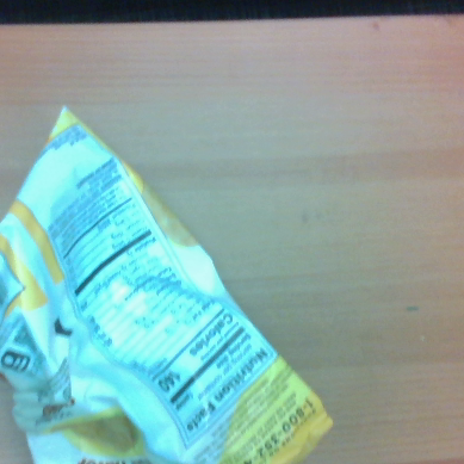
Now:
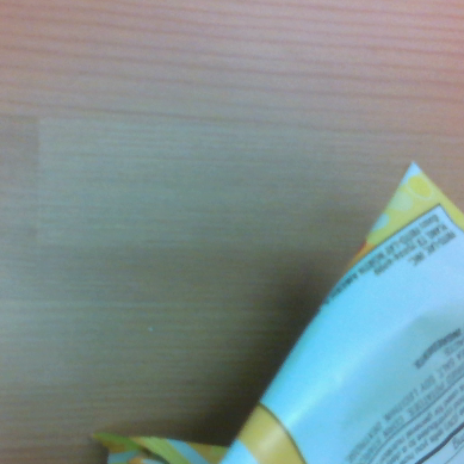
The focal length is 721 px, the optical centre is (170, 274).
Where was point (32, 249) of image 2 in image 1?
out of view
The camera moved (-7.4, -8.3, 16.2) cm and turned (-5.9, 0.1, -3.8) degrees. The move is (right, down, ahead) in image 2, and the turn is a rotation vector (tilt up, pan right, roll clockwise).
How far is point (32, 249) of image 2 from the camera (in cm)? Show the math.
Same point in image 1: out of view, so can't triangulate
Depth ≈ 17.2 cm
